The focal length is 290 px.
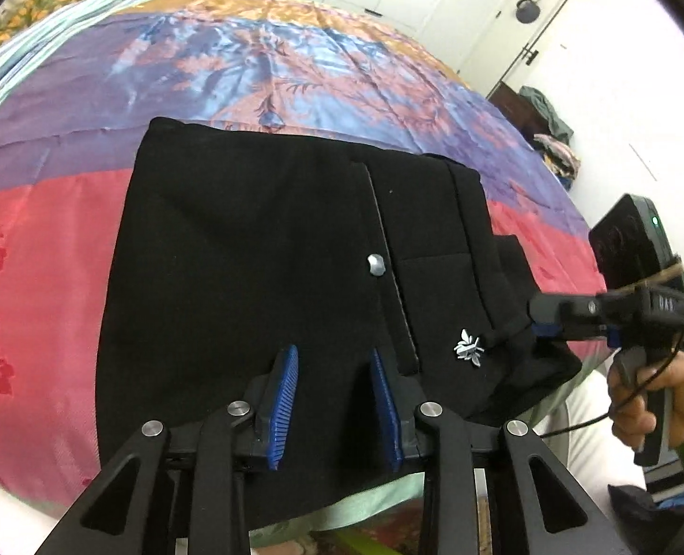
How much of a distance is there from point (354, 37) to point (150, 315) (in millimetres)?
882

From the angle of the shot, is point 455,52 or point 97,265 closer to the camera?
point 97,265

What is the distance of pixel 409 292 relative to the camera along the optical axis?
0.15m

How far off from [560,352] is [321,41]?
0.71 metres

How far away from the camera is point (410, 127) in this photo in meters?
0.39

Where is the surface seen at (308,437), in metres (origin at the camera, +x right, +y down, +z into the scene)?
(-0.014, 0.069, 0.111)

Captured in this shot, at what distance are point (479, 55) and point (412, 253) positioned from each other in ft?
10.49

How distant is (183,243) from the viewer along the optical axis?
5.06 inches

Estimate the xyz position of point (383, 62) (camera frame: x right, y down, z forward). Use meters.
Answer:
(0.102, -0.503, 0.541)

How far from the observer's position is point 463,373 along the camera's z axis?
0.510 ft

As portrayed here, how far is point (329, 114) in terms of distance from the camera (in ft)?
1.06

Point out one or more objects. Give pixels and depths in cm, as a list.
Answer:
- silver button [376,265]: 15.0 cm
- silver bee emblem [469,347]: 16.2 cm

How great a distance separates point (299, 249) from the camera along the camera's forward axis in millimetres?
143

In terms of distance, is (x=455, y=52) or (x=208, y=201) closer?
(x=208, y=201)

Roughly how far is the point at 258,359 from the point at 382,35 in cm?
123.1

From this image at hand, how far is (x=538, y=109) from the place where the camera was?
53.16 inches

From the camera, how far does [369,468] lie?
115mm
